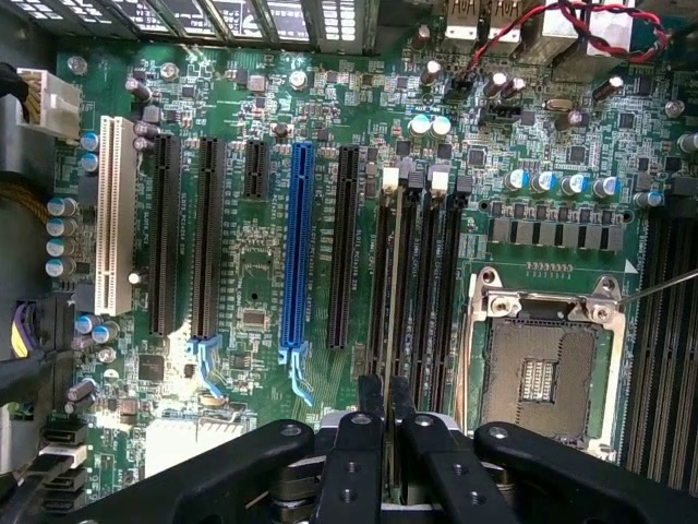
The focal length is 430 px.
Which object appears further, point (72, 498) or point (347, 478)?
point (72, 498)

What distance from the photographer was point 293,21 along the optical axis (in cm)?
16.9

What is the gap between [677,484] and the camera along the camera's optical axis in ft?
0.667

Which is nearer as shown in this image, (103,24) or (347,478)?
(347,478)

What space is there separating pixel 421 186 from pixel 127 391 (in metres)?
0.165

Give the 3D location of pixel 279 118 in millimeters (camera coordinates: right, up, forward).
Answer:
(-31, 67, 193)

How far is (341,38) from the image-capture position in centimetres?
17.8

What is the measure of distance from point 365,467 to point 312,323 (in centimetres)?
11.7

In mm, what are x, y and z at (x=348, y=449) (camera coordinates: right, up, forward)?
(0, -41, 95)

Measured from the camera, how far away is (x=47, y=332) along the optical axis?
18.1cm

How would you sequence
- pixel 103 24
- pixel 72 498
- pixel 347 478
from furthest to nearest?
1. pixel 72 498
2. pixel 103 24
3. pixel 347 478

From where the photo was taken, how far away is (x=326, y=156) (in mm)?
195

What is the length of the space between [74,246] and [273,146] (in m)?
0.102

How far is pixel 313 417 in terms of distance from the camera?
0.203 m

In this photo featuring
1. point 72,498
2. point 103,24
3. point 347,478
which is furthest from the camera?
point 72,498

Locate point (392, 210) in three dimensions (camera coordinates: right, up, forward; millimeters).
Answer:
(20, 26, 193)

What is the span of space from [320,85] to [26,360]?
157 millimetres

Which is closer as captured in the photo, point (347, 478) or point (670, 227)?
point (347, 478)

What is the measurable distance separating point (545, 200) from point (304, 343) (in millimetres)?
128

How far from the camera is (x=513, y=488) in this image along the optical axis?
97 millimetres

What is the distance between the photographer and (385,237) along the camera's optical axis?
195 mm

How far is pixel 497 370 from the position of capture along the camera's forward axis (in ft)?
0.653

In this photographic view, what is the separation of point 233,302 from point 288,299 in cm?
2.8
